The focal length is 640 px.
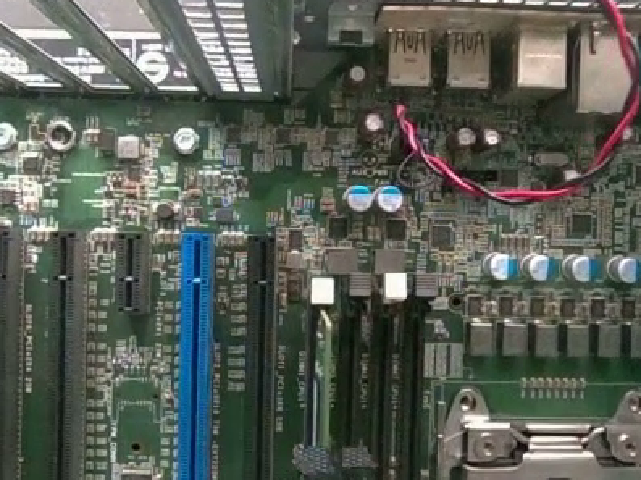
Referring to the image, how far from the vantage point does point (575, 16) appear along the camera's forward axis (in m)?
0.175

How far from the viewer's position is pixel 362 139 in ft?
0.680

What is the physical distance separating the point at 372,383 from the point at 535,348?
0.054 m

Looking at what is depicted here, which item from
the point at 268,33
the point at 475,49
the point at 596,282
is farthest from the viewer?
the point at 596,282

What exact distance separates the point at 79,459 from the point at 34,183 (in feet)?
0.295

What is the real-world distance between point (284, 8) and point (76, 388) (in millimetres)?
141

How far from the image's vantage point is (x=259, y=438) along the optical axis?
203mm

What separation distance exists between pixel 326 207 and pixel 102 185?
0.073 meters

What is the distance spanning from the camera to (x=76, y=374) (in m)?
0.199

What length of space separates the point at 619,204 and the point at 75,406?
0.620 ft

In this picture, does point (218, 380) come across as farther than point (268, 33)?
Yes

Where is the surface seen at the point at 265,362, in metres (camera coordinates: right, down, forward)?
(-0.018, 0.039, 0.203)

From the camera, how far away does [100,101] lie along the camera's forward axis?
0.664 feet

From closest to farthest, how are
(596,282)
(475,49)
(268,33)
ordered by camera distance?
(268,33) < (475,49) < (596,282)

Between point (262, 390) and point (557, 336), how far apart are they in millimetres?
98

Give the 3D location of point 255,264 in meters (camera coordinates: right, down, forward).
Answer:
(-0.020, 0.008, 0.198)

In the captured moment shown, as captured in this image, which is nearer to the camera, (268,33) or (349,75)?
(268,33)

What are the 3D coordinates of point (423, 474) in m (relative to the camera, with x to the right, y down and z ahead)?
(0.034, 0.077, 0.210)

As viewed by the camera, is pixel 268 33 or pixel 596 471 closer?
pixel 268 33

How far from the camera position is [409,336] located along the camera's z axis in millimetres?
206

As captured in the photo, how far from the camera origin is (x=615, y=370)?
0.213 metres

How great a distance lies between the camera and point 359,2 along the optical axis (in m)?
0.170

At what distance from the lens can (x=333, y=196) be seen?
0.680 ft
